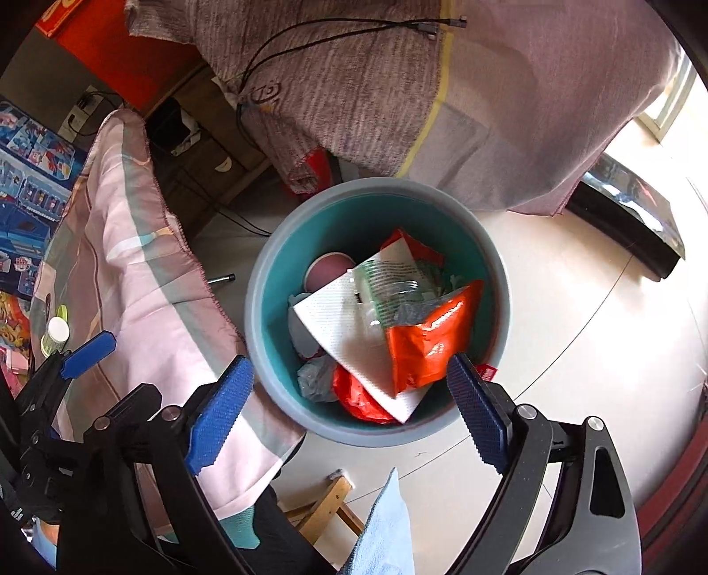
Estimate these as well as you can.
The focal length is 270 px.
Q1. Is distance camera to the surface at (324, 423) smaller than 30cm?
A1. yes

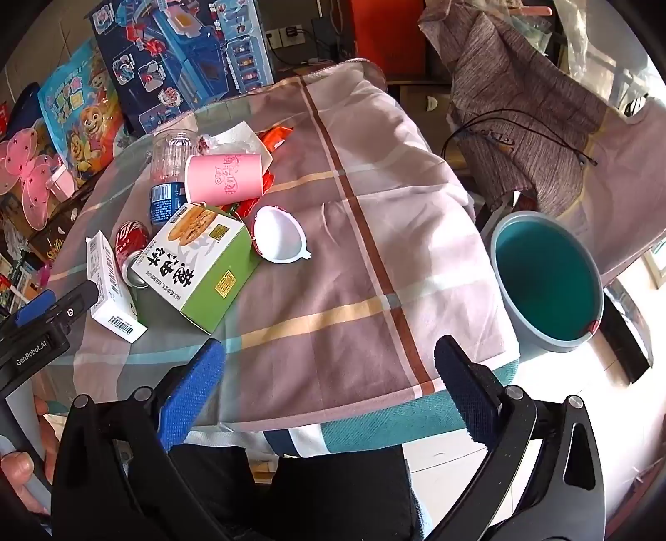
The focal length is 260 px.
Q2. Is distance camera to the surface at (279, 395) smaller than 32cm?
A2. yes

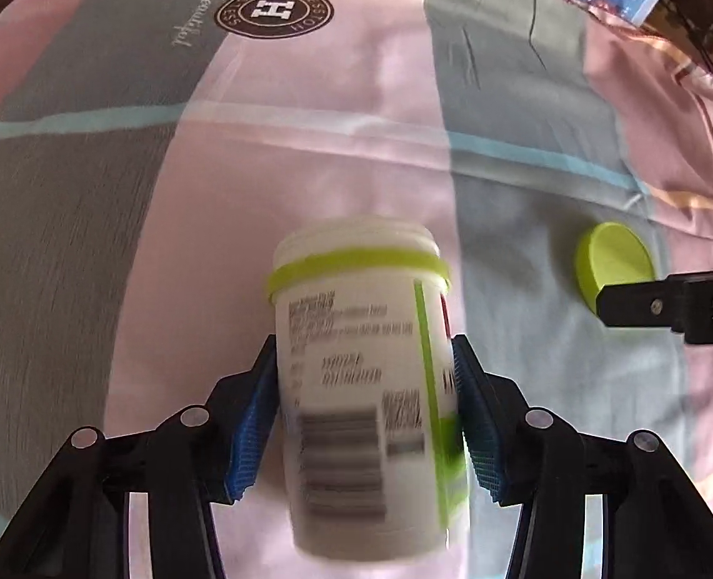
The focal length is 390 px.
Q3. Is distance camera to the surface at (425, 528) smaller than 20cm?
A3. yes

